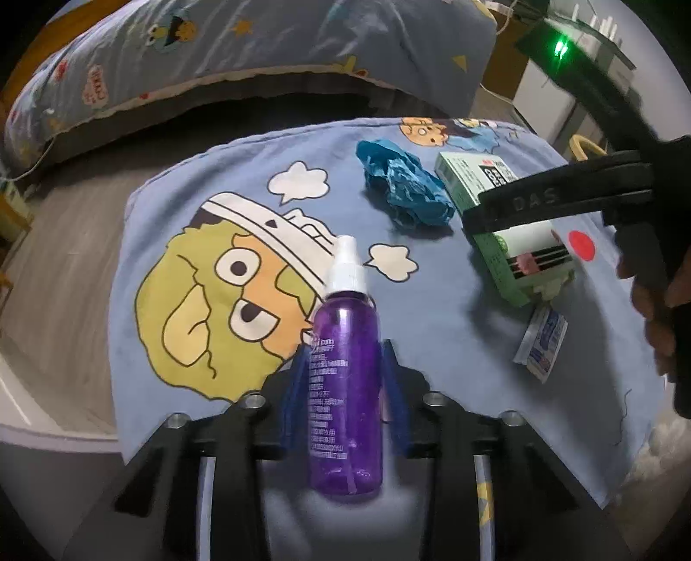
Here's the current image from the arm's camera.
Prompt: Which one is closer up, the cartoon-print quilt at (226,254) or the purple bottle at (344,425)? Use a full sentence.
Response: Between the cartoon-print quilt at (226,254) and the purple bottle at (344,425), the one that comes first in depth is the purple bottle.

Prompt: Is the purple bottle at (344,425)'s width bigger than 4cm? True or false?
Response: false

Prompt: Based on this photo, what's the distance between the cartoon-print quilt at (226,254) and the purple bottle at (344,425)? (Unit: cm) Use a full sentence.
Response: From the cartoon-print quilt at (226,254) to the purple bottle at (344,425) it is 12.2cm.

